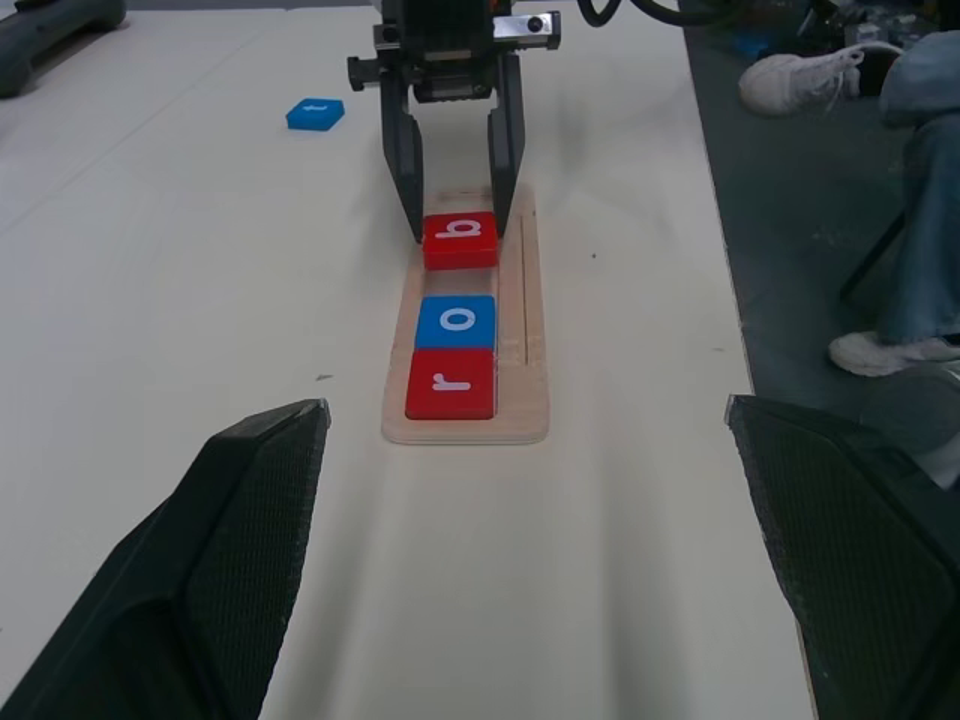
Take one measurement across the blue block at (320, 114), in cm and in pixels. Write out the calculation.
Actual size ~ 3.7 cm
Opposite edges: (287, 114), (344, 114)
Size in pixels = 344 - 287 = 57 px
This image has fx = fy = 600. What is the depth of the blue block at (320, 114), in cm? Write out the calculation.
Depth = focal length * actual size / size in pixels = 600 * 3.7 / 57 = 38.9 cm
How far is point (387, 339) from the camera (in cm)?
24.7
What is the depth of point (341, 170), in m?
0.35
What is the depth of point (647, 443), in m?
0.20
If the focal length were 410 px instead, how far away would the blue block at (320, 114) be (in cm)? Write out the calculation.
Depth = focal length * actual size / size in pixels = 410 * 3.7 / 57 = 26.6 cm
